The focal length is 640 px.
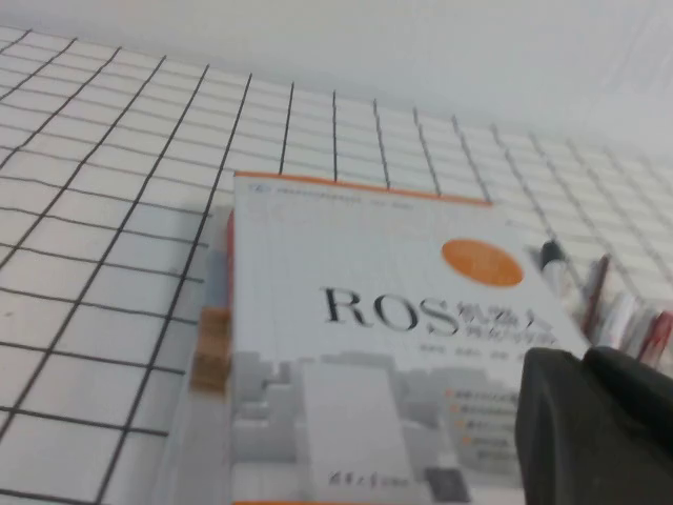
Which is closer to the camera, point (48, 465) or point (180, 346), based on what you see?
point (48, 465)

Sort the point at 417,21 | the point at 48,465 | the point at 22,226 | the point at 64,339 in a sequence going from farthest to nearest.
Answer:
the point at 417,21
the point at 22,226
the point at 64,339
the point at 48,465

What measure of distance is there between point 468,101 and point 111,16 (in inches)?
15.57

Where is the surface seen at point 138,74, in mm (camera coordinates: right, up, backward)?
(-207, 202, -694)

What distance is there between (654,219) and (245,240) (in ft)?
1.494

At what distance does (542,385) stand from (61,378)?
26.0 cm

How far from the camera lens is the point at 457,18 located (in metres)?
0.673

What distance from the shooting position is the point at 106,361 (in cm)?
32.3

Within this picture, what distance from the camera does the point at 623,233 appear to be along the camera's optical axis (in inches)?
22.61

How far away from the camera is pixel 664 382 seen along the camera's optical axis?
0.096 metres

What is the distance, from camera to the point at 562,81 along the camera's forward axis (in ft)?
2.323

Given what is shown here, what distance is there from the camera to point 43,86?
58.5 centimetres

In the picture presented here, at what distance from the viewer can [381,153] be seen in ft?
2.016

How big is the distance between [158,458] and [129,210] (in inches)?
8.78

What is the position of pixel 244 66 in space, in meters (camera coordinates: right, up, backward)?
(-0.093, 0.214, -0.703)

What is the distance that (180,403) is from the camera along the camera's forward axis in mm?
301

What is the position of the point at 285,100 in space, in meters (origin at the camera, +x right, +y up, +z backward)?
(-0.047, 0.171, -0.679)

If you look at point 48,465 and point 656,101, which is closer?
point 48,465

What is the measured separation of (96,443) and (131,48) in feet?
1.758

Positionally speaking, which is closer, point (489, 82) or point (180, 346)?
point (180, 346)

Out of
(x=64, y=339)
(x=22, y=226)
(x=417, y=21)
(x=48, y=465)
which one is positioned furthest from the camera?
(x=417, y=21)

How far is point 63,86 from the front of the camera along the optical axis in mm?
601

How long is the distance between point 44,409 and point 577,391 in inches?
10.14
